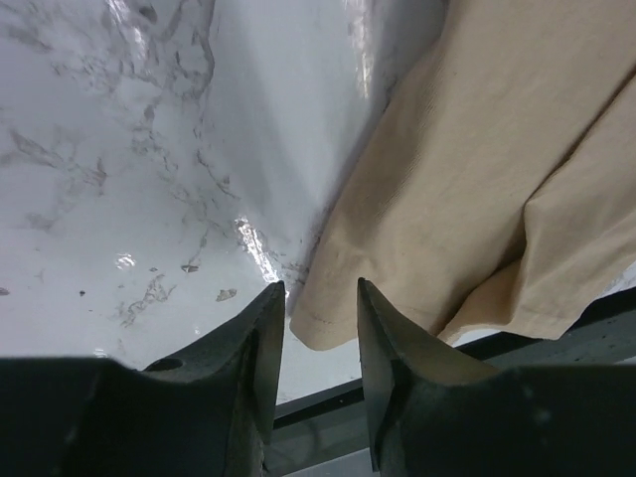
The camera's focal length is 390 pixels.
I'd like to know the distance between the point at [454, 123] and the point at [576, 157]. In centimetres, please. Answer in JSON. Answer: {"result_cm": 7.1}
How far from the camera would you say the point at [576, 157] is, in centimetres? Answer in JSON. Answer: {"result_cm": 16.6}
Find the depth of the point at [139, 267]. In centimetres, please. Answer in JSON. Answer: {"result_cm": 15.8}
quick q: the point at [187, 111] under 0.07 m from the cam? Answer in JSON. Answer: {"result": false}
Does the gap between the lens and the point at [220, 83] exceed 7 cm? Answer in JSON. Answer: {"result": true}
